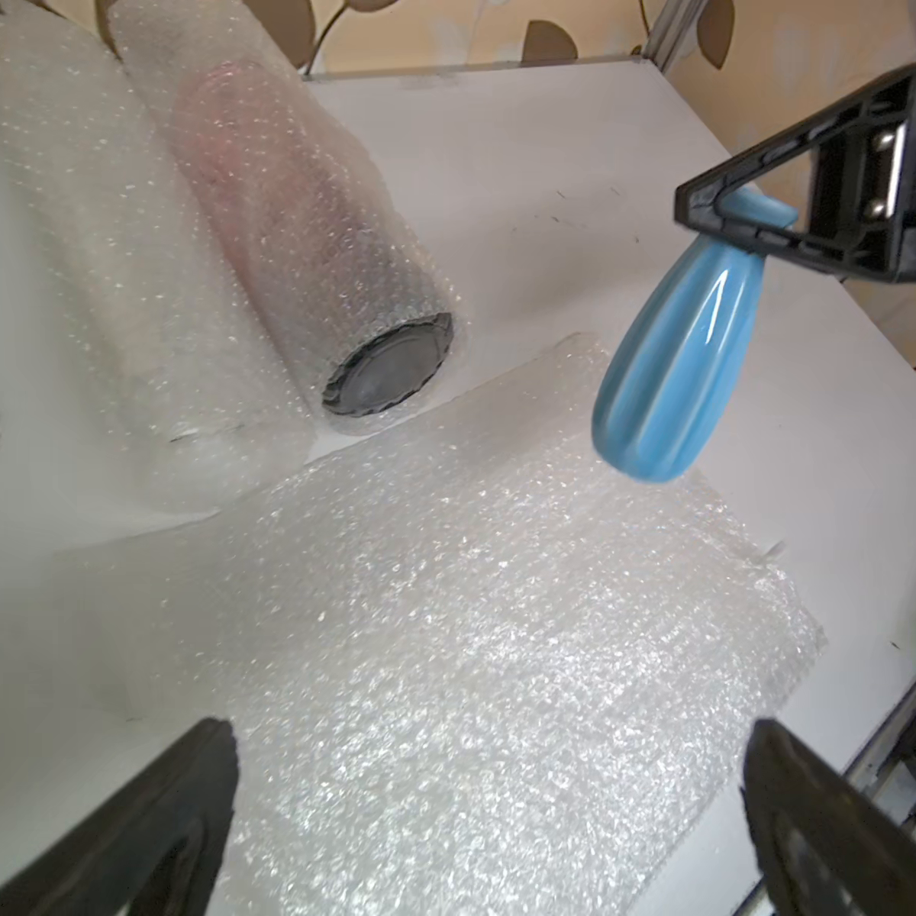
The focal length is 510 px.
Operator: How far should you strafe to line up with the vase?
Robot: right: 8.3 cm
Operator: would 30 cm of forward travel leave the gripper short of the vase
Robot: no
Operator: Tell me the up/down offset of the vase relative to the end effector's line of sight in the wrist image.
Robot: up: 1.3 cm
